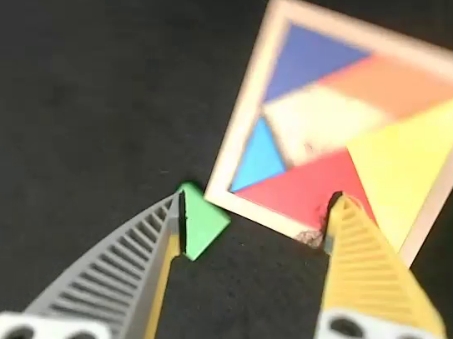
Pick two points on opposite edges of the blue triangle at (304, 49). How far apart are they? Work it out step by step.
Physical span ≈ 3.0 cm
Edge pixels: (294, 26), (318, 78)
Span in pixels = √((318 - 294)² + (78 - 26)²) = 57 px
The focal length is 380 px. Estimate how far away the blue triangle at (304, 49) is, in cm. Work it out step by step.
Distance from the camera = focal length · physical span / span in pixels = 380 · 3.0 / 57 = 20.0 cm
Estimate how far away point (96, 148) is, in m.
0.23
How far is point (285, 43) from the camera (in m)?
0.20
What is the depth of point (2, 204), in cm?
25.3
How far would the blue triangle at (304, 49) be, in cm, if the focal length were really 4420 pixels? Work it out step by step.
Distance from the camera = focal length · physical span / span in pixels = 4420 · 3.0 / 57 = 232.6 cm
